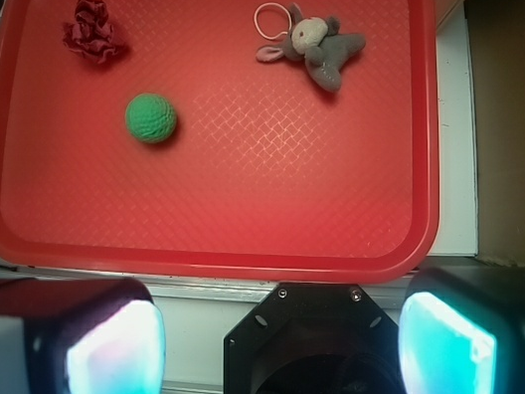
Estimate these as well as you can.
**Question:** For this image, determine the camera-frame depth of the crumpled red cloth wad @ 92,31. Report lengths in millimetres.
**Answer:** About 270 millimetres.

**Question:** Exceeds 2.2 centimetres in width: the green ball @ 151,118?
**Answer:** Yes.

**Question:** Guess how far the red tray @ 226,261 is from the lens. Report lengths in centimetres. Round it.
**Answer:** About 28 centimetres.

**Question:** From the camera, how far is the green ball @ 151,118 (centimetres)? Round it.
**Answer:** About 26 centimetres.

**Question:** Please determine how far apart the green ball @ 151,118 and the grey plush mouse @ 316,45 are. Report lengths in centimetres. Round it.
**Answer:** About 14 centimetres.

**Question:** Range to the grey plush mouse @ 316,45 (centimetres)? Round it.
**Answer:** About 26 centimetres.

